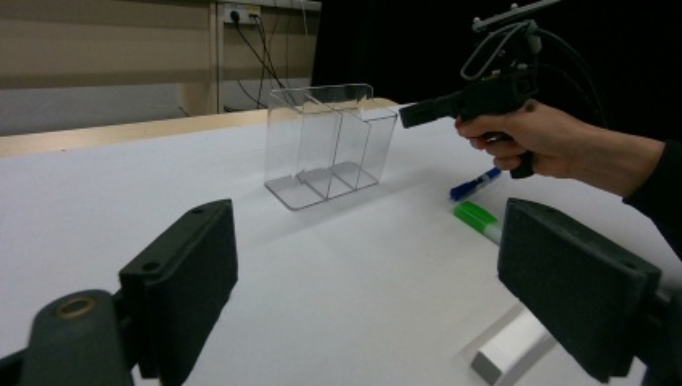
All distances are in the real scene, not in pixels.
* **d(point x=533, y=219, point x=267, y=361):** 18.1cm
* **nearer item, point x=267, y=361 vs point x=533, y=219:** point x=533, y=219
* **point x=121, y=200 z-depth:** 31.1cm
